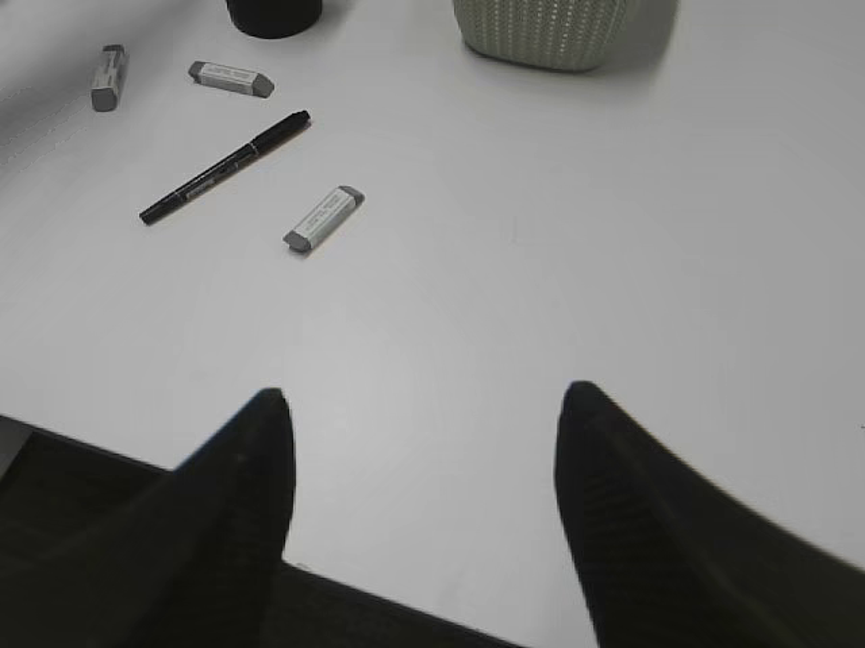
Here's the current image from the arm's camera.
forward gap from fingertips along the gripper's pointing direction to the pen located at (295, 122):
39 cm
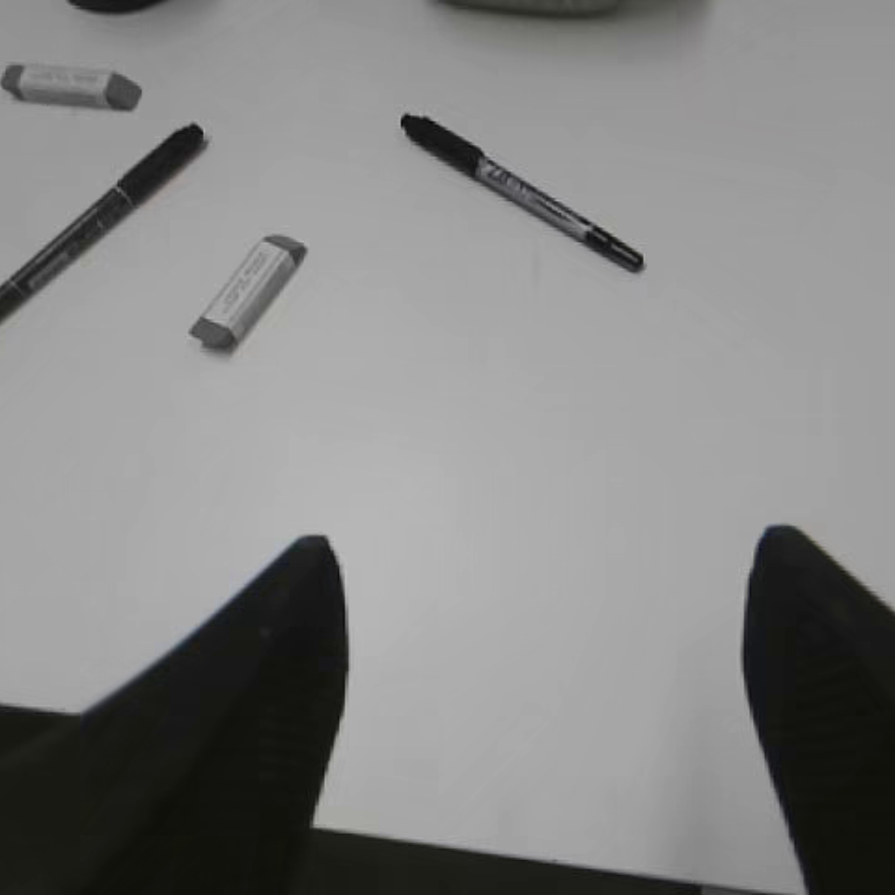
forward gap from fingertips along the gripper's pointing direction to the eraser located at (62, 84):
38 cm
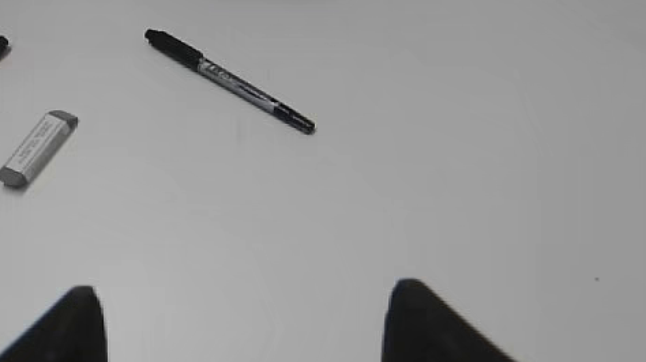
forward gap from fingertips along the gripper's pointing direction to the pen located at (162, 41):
36 cm
